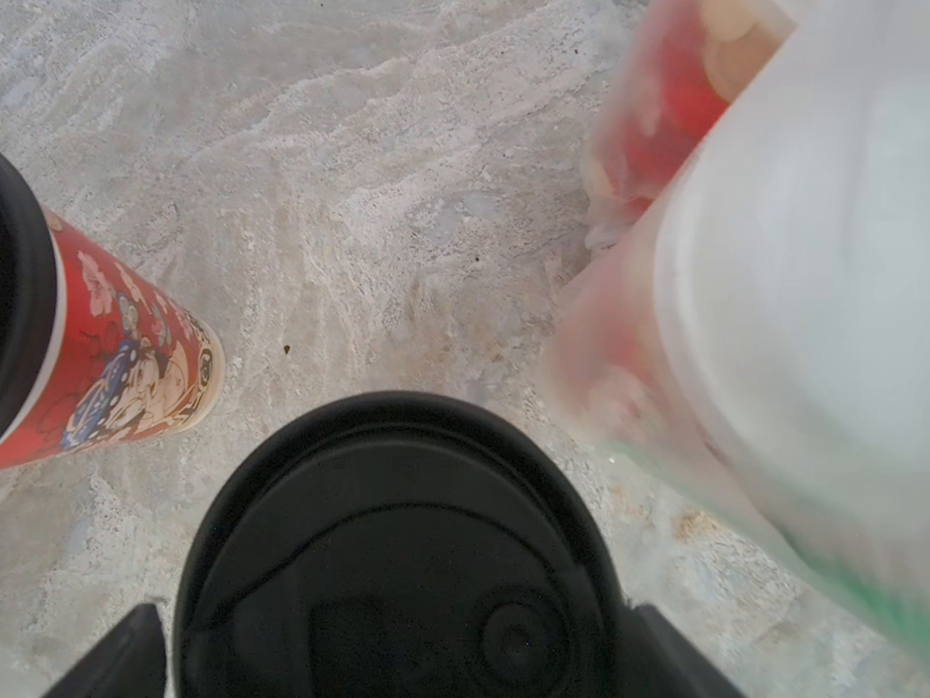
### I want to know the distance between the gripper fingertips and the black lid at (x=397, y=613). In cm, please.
About 0.4 centimetres

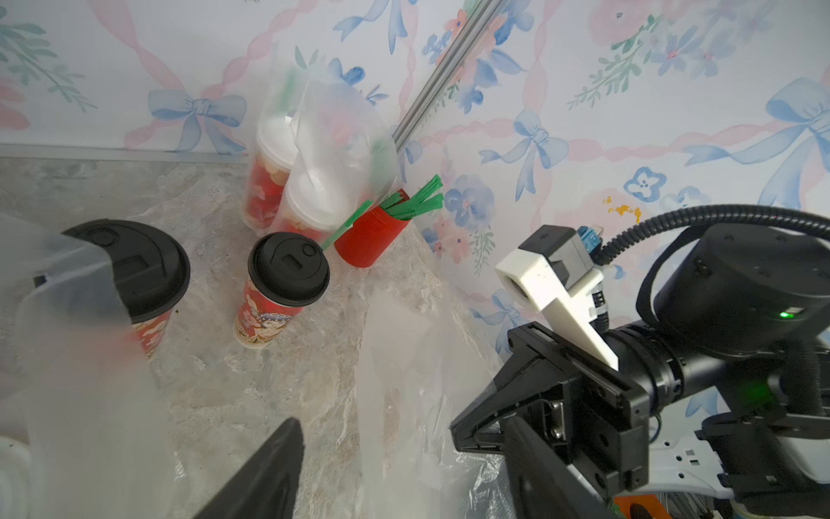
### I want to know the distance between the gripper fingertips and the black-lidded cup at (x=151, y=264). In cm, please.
About 25.8 centimetres

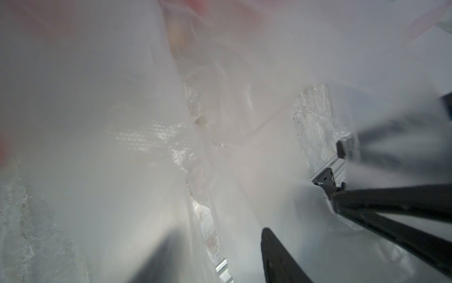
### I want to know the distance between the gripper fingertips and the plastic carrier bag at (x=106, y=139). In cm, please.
About 22.2 centimetres

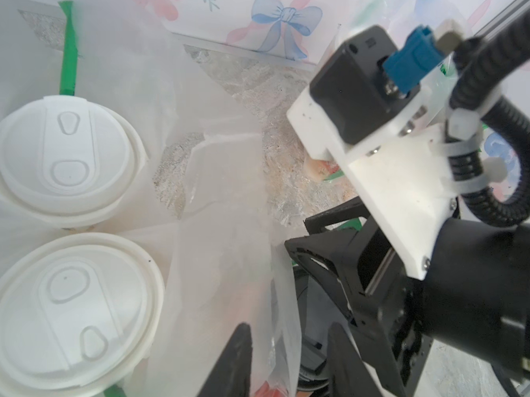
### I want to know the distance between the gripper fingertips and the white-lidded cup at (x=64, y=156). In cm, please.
About 18.2 centimetres

